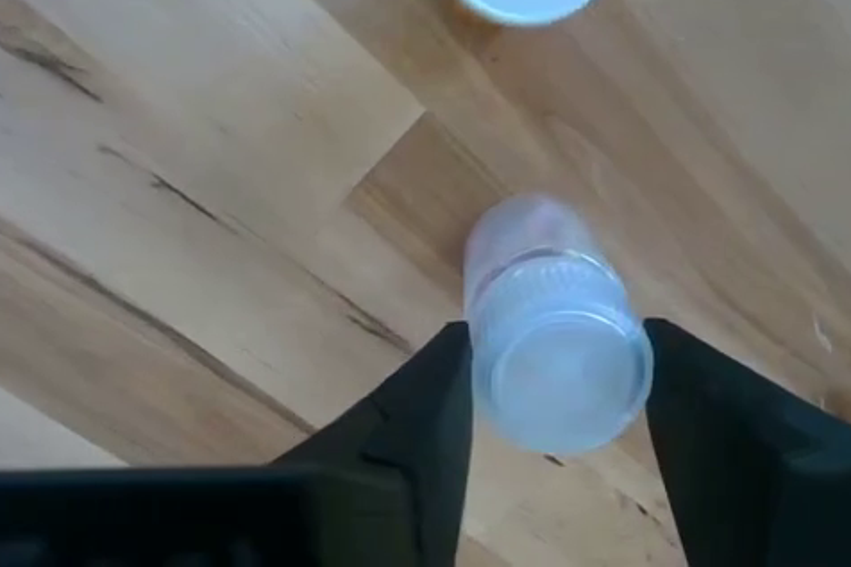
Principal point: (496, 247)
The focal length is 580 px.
Express the location of the pale bluish bottle relative to the camera as a 3D vector in mm, with the axes being x right, y down, z forward.
(8, 15, 91)
